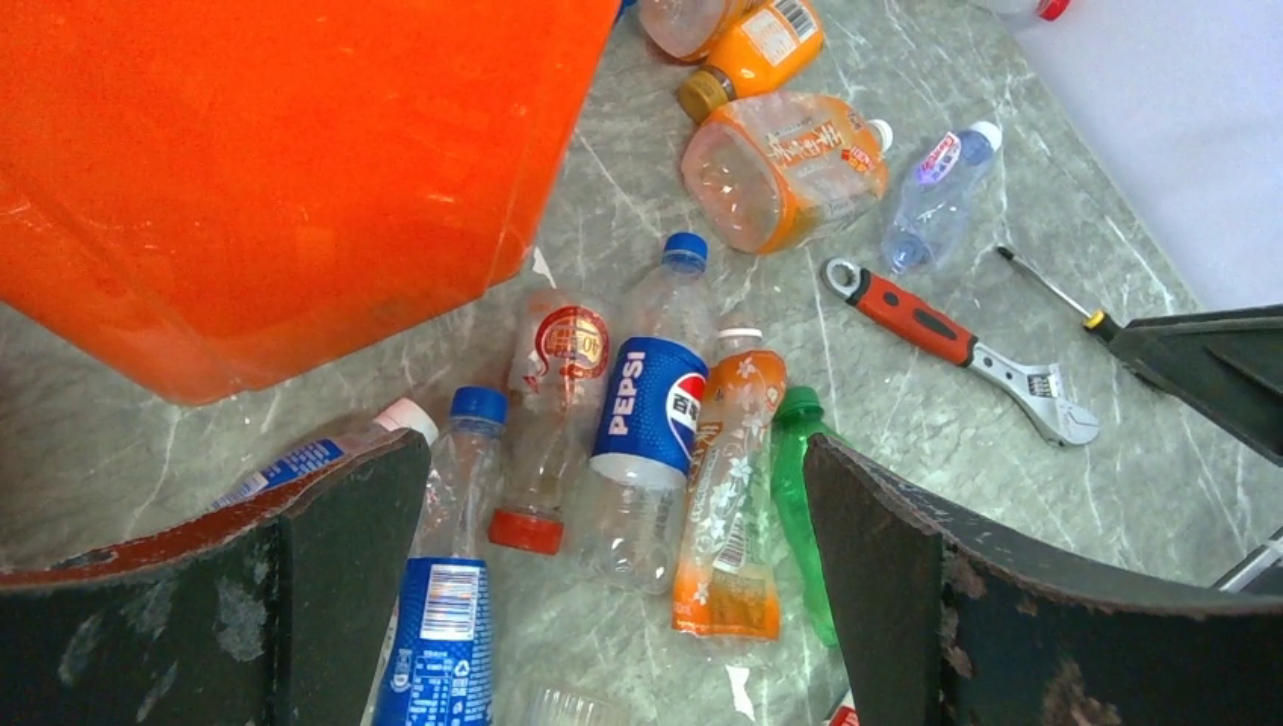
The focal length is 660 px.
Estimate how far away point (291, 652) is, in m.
0.09
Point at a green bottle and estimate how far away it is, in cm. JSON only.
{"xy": [799, 416], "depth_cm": 42.9}
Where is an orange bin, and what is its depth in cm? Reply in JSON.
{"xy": [282, 159], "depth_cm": 21.8}
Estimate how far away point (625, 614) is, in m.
0.38
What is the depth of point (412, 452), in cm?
13.9
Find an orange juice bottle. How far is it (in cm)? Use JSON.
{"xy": [785, 177], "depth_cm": 46.9}
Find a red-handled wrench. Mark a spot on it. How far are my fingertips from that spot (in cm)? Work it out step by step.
Where the fingertips would meet: pixel (613, 444), depth ≈ 14.9 cm
Red-handled wrench: pixel (1067, 424), depth ≈ 50.8 cm
Forward = object depth - fingertip depth = 50.8 - 14.9 = 35.9 cm
Right of the fingertips ≈ 34.2 cm
Down from the fingertips ≈ 2.7 cm
Straight-line distance = √(forward² + right² + down²) = √(35.9² + 34.2² + 2.7²) = 49.7 cm
